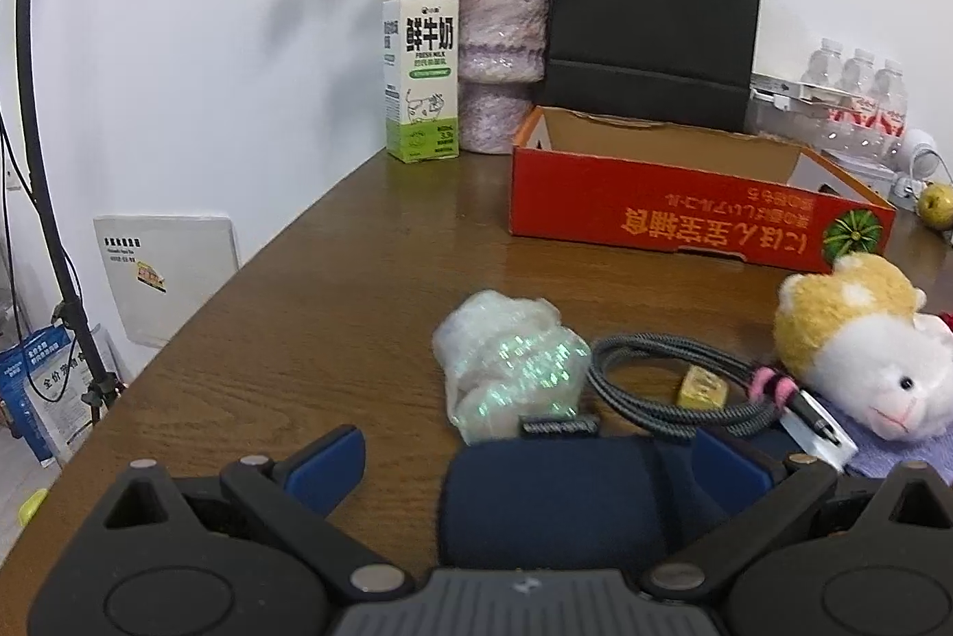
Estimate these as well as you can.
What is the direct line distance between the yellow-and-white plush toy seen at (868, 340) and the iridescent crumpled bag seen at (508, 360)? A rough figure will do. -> 17 cm
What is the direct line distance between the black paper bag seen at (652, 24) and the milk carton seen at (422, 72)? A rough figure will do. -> 28 cm
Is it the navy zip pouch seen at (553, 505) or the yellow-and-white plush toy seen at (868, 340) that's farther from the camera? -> the yellow-and-white plush toy
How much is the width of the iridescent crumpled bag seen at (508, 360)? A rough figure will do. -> 6 cm
